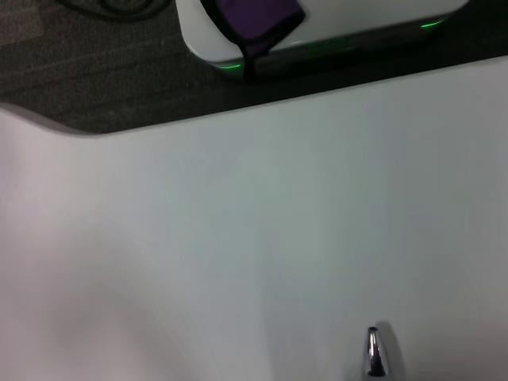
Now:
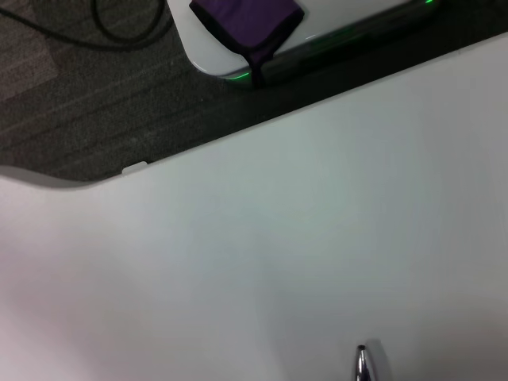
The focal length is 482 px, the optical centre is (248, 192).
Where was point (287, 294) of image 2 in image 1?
[279, 270]
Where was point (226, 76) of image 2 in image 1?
[218, 64]
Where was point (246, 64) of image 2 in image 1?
[240, 55]
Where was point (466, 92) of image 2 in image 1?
[483, 99]
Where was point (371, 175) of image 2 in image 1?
[380, 165]
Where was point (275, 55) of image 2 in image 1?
[270, 52]
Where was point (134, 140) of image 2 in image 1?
[112, 113]
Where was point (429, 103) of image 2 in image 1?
[446, 104]
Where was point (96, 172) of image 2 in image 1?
hidden
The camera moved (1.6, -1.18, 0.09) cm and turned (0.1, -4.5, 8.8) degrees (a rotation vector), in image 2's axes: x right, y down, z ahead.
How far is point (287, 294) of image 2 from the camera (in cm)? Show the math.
Match in image 1: (279, 270)
Lens distortion: small
Corrected for the turn = (279, 270) rotated by (-0.1, 4.5, -8.8) degrees = (329, 263)
Shift in x = 329 - 287 = 42 px
Pixels from centre = 329 - 248 = 81 px
Depth = (focal length * move right - pixels from centre * move ahead) / shift = (482 * 1.6 - 81 * 0.09) / 42 = (771.2 - 7.29) / 42 = 763.91 / 42 = 18.2 cm
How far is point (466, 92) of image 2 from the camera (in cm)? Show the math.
Match in image 1: (483, 99)
Lens distortion: small
Corrected for the turn = (483, 99) rotated by (-0.1, 4.5, -8.8) degrees = (514, 57)
Shift in x = 514 - 466 = 48 px
Pixels from centre = 514 - 248 = 266 px
Depth = (focal length * move right - pixels from centre * move ahead) / shift = (482 * 1.6 - 266 * 0.09) / 48 = (771.2 - 23.94) / 48 = 747.26 / 48 = 15.6 cm
